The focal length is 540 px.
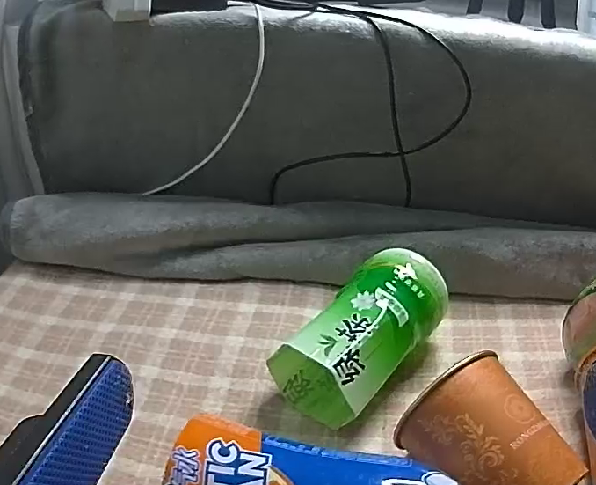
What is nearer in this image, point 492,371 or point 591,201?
point 492,371

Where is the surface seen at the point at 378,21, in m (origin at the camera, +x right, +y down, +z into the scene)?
(0.056, -0.158, 0.363)

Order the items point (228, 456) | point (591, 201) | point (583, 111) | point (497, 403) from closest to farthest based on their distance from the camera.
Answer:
point (228, 456)
point (497, 403)
point (583, 111)
point (591, 201)

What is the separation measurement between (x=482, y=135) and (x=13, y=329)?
0.375 m

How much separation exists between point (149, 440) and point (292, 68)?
0.266 meters

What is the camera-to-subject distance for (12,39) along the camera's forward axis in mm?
392

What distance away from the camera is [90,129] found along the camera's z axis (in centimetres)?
42.5

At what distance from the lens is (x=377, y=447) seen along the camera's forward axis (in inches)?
11.29

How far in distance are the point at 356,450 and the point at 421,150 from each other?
22.2cm

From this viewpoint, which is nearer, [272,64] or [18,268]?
[272,64]

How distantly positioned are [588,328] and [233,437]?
214 mm

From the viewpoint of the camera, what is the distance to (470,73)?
35.9cm

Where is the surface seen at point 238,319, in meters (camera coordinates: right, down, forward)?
(-0.042, 0.054, 0.376)

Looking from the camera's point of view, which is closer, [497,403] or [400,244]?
[497,403]

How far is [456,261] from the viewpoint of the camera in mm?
388

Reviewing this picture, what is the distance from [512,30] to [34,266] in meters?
0.428

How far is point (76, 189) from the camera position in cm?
45.7

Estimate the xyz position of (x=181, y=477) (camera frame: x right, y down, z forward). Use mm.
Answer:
(-49, 96, 203)

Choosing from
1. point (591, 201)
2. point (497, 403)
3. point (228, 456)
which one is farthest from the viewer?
point (591, 201)

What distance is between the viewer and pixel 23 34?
38.4cm

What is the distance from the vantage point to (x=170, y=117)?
0.410 m

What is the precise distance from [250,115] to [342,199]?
0.097 m

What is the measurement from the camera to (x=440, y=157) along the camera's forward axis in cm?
39.4
